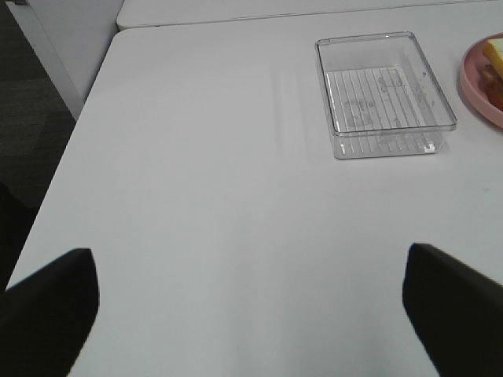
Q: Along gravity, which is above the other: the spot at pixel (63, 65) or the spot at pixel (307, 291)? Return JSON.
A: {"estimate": "spot at pixel (63, 65)"}
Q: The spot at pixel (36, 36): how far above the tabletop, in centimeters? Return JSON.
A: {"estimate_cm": 10.0}
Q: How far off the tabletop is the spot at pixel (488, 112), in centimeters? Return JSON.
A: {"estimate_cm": 1.9}
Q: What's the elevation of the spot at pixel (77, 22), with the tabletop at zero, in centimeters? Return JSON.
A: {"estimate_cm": 7.0}
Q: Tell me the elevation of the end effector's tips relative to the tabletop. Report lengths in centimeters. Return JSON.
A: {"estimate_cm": 24.3}
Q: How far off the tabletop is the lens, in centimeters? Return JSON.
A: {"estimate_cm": 35.6}
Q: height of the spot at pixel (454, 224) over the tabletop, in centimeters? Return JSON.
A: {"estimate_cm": 0.0}
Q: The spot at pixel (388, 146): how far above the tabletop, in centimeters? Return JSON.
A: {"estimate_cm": 1.6}
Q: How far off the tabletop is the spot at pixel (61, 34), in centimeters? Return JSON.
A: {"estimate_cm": 8.2}
